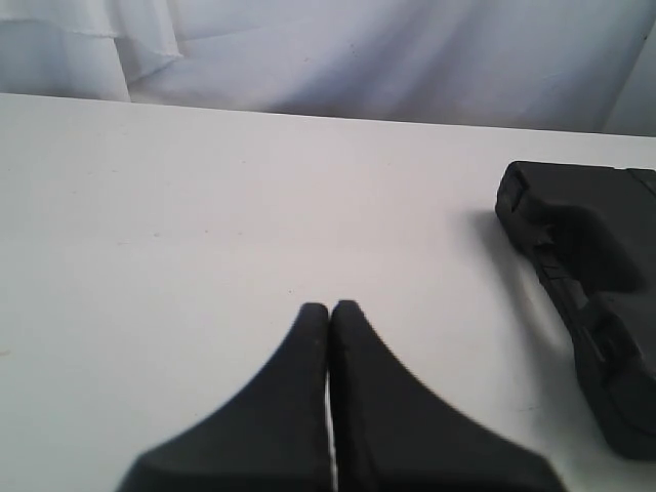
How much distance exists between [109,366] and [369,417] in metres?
0.30

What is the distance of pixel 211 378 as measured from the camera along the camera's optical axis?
1.051 ft

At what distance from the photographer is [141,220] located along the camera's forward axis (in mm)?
460

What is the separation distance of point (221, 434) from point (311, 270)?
0.35 m

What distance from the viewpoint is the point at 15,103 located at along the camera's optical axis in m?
0.67

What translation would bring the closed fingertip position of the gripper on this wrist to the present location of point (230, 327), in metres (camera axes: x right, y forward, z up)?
(-0.069, 0.237, -0.042)

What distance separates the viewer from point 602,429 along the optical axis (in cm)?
29.9

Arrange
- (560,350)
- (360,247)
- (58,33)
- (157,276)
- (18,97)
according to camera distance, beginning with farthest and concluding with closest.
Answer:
(58,33) → (18,97) → (360,247) → (157,276) → (560,350)

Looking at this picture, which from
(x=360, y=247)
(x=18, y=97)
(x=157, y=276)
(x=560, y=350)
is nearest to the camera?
(x=560, y=350)

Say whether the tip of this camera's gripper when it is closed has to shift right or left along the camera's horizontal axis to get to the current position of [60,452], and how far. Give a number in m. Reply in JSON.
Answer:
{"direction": "left", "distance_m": 0.145}

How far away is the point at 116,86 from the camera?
0.80 meters

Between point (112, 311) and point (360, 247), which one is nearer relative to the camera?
point (112, 311)

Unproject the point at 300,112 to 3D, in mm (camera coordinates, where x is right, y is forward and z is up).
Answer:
(-44, 863, 190)

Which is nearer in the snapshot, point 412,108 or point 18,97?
point 18,97

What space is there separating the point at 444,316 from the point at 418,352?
0.04m

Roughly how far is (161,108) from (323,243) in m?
0.37

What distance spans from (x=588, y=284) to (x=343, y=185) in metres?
0.25

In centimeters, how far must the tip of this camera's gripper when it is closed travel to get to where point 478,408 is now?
22.9

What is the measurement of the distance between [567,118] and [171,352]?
79.6cm

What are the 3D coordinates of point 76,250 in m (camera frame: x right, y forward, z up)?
(-0.206, 0.420, -0.023)

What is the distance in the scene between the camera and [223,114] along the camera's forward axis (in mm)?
674

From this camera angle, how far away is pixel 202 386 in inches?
12.40

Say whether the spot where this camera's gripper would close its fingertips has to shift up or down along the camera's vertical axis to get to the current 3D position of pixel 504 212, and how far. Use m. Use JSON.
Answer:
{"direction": "up", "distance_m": 0.042}

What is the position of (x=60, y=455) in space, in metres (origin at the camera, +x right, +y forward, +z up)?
(-0.143, 0.275, -0.125)

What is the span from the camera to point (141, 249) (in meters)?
0.42

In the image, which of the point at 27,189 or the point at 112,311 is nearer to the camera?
the point at 112,311

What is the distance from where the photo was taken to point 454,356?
13.60 inches
